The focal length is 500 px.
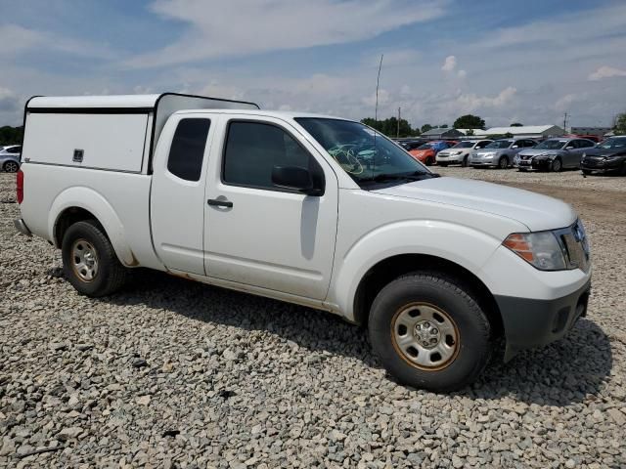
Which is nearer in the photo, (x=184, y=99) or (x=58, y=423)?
(x=58, y=423)

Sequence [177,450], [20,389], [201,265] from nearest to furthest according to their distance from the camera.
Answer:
[177,450], [20,389], [201,265]

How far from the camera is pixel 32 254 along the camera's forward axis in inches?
265

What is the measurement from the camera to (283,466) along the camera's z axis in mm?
2592

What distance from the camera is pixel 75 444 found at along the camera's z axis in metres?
2.76

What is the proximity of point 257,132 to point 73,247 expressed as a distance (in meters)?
2.41

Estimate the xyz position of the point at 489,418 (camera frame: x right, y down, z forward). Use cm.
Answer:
(107, 112, 300)

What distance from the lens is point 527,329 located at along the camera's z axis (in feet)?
9.66

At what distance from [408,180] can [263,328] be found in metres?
1.76

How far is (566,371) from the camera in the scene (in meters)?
3.54

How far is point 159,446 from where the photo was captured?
9.00ft

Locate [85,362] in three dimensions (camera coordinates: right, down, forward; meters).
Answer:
(-1.68, 0.95, 3.66)

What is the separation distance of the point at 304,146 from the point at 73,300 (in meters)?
3.00

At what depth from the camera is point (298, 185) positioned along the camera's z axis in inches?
132

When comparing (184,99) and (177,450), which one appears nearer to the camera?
(177,450)

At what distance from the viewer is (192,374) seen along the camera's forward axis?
11.5 ft

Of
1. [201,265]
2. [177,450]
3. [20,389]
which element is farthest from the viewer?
[201,265]

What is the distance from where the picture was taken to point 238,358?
376 centimetres

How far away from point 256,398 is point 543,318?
1835 mm

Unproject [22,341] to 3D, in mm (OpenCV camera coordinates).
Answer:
(-2346, 863, 3996)

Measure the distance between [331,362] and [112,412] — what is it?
1534 mm

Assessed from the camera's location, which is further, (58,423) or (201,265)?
(201,265)

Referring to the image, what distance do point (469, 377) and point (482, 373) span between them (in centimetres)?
45
